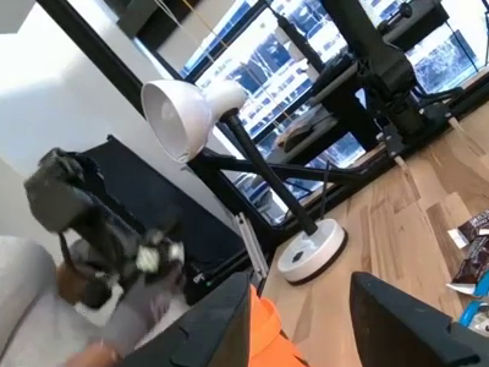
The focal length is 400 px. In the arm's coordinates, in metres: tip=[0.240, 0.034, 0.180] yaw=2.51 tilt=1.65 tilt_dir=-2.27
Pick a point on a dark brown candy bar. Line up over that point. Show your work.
Dark brown candy bar: at (485, 250)
Going straight down, the gripper lands: below the image
Gap right in the image ≈ 0.100 m
Gap up in the image ≈ 0.249 m
Image right, in the arm's axes = (cos(yaw), sin(yaw)) = (cos(2.51), sin(2.51)) = (-0.807, 0.590)
Image up, in the arm's axes = (-sin(yaw), cos(yaw)) = (-0.590, -0.807)
Move = gap right × image right + gap up × image up = 0.100 × (-0.807, 0.590) + 0.249 × (-0.590, -0.807) = (-0.228, -0.142) m
Target = tip + move = (0.240, 0.034) + (-0.228, -0.142) = (0.012, -0.108) m
Length of the move = √((-0.228)² + (-0.142)²) = 0.269 m
Lined up before moving (within 0.02 m)? 0.269 ≥ 0.02, so no
